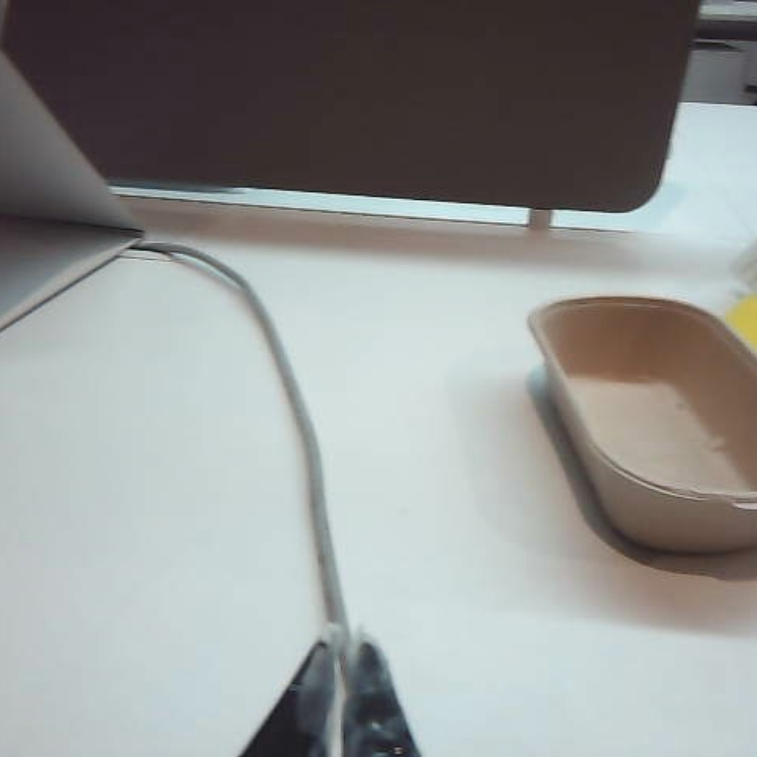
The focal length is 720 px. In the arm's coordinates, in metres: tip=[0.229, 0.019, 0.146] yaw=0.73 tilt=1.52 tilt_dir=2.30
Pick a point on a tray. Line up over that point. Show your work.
Tray: pixel (682, 418)
Where the gripper would land: below the picture
Gap right in the picture ≈ 0.165 m
Gap up in the picture ≈ 0.280 m
Picture right, in the arm's axes = (cos(yaw), sin(yaw)) = (cos(0.73), sin(0.73)) = (0.745, 0.667)
Picture up, in the arm's axes = (-sin(yaw), cos(yaw)) = (-0.667, 0.745)
Move = gap right · picture right + gap up · picture up = 0.165 · (0.745, 0.667) + 0.280 · (-0.667, 0.745) = (-0.064, 0.319) m
Target = tip + move = (0.229, 0.019) + (-0.064, 0.319) = (0.165, 0.338) m
Distance to move = √((-0.064)² + 0.319²) = 0.325 m
Lined up before the move (within 0.02 m)? 0.325 ≥ 0.02, so no
